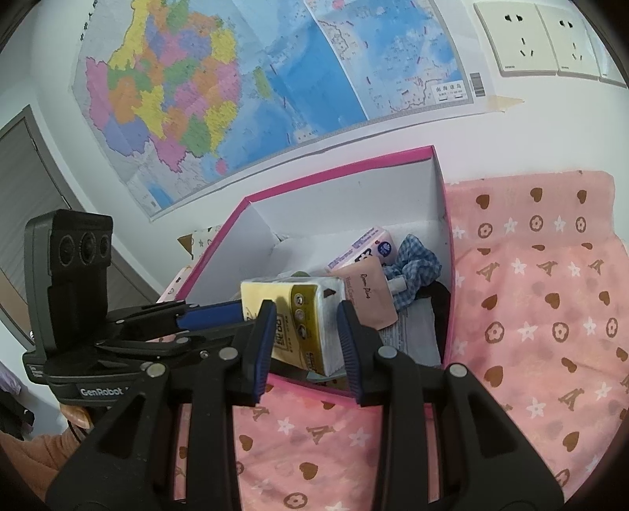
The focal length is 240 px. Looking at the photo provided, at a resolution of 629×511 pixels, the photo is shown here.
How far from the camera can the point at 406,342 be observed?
148 mm

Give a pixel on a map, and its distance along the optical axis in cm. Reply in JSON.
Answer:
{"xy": [236, 87], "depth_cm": 27.9}

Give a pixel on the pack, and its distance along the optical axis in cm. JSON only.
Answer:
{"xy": [299, 315], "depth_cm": 12.3}

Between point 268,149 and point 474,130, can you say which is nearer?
point 474,130

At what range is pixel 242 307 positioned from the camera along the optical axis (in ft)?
0.541

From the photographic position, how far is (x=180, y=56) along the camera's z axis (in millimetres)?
257

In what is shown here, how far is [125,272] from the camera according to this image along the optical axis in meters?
1.205

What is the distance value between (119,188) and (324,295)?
92.0cm

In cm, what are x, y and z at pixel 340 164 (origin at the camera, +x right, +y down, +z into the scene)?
(4.9, -11.4, 32.0)

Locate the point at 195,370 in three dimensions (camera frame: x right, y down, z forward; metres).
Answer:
(-0.039, 0.044, 0.072)

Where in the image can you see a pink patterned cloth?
(543, 315)

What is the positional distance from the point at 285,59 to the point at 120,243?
1468mm

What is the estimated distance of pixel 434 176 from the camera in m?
0.237

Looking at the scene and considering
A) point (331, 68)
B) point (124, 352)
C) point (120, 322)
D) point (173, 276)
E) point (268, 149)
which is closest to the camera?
point (124, 352)

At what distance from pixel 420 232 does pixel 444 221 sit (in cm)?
3.7

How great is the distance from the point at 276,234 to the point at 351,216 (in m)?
0.148

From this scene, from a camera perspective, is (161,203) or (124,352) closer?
(124,352)

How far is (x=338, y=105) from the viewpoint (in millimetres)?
255

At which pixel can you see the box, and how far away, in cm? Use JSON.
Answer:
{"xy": [338, 173], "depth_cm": 28.9}

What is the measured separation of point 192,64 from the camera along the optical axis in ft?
0.869

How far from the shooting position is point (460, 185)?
24.8 cm
